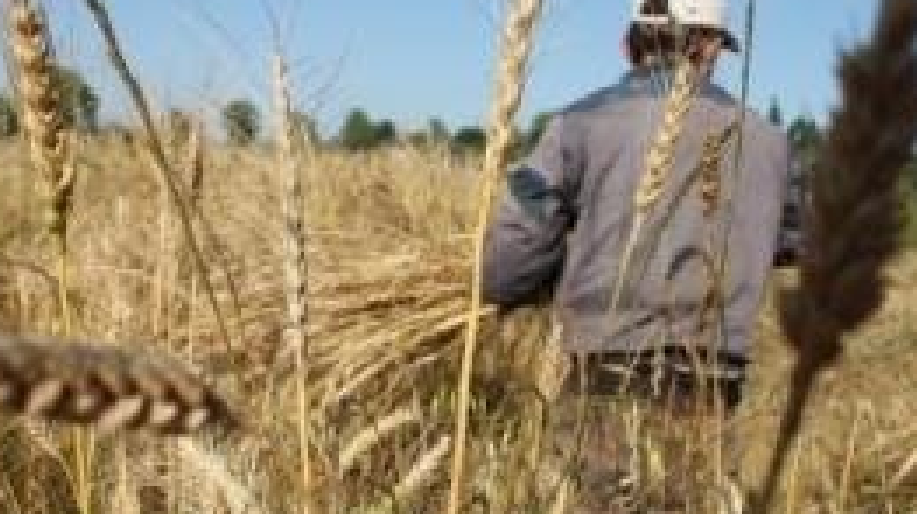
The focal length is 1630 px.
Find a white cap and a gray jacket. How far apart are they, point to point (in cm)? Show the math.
White cap: at (684, 1), depth ≈ 334.6 cm
Gray jacket: at (673, 232), depth ≈ 310.3 cm
Difference across the image ≈ 48.9 cm
Depth difference = 334.6 − 310.3 = 24.3 cm
Distance = √(difference across the image² + depth difference²) = √(48.9² + 24.3²) = 54.6 cm
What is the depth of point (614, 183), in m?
3.184
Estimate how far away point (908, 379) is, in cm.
444.9
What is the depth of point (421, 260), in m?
3.366
